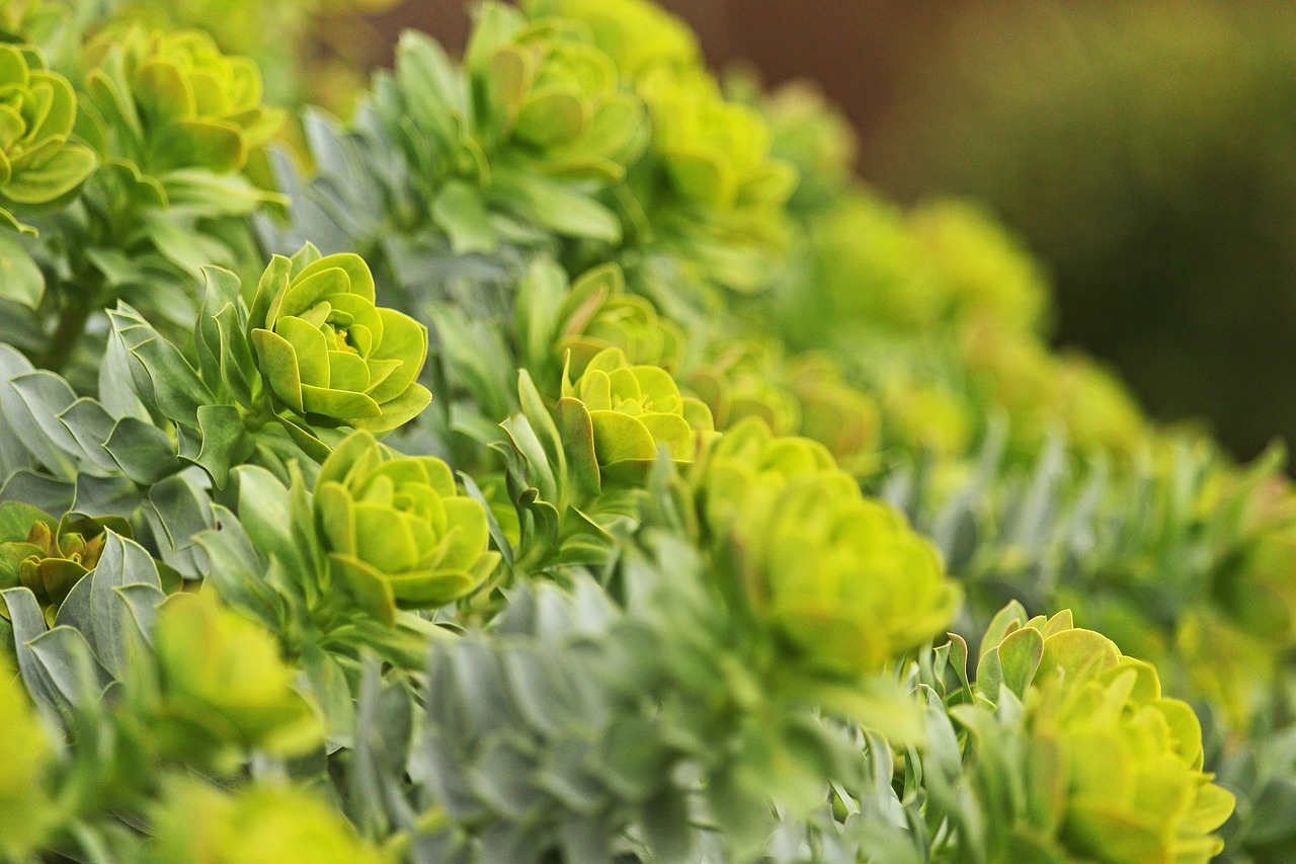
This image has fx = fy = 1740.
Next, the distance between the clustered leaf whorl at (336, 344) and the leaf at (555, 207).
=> Roughly 11.7 centimetres in a straight line.
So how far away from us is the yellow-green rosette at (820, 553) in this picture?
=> Depth: 30.8 centimetres.
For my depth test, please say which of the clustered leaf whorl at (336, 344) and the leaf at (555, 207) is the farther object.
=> My answer is the leaf.
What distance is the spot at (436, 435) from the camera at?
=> It's 44.3 centimetres away.
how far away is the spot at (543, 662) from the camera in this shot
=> Depth: 32.6 centimetres.
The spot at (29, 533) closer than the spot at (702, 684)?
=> no
